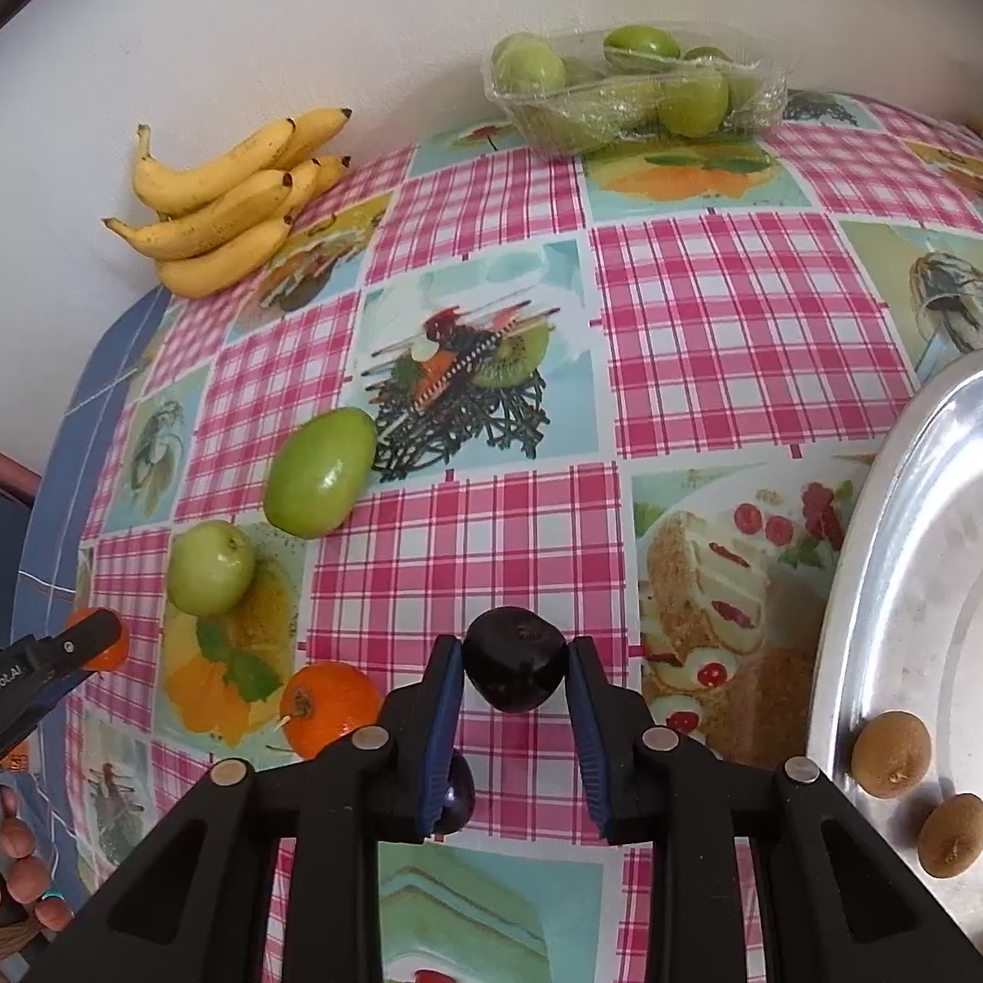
[request] Any idea how wide the dark plum is, in inches? A rough figure will do.
[reply] 1 inch
[request] What's the camera's distance to the steel tray, in inches? A rough figure will do.
[reply] 4 inches
[request] the depth at the table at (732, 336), in inches? A rough figure will do.
[reply] 6 inches
